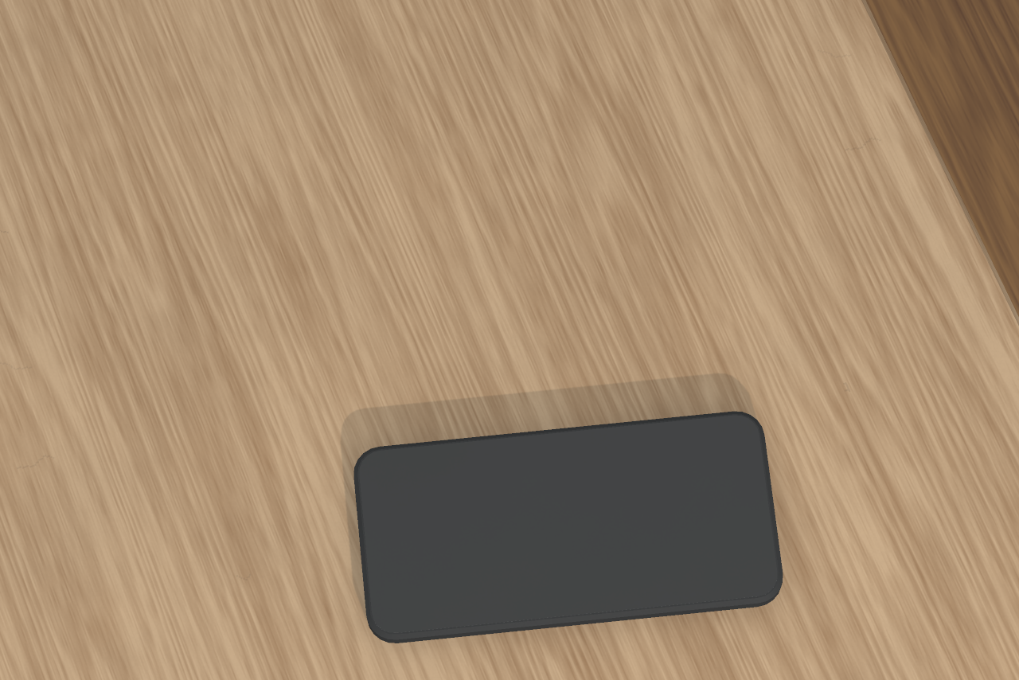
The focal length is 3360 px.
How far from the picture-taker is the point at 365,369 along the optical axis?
3.882 feet

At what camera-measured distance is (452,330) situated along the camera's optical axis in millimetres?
1188

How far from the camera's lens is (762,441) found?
116.5 cm

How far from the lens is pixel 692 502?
45.58 inches

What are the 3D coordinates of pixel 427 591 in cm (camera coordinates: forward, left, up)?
(114.8, 2.8, -8.6)

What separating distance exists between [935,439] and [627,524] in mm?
113

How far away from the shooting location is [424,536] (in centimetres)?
115.5

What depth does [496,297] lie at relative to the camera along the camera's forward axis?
1192mm

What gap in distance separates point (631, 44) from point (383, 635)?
239mm

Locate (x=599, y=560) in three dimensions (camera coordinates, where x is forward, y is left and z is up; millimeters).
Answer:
(1151, -31, -75)

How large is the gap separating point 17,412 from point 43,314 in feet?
0.121

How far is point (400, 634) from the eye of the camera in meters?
1.144

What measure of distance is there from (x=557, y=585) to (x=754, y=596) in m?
0.067

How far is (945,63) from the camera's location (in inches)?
84.38

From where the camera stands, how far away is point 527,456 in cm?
116.4

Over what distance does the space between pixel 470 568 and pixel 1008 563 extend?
0.185 metres

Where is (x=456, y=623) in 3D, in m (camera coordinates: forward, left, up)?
(1.144, 0.018, -0.097)

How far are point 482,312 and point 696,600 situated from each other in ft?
0.427
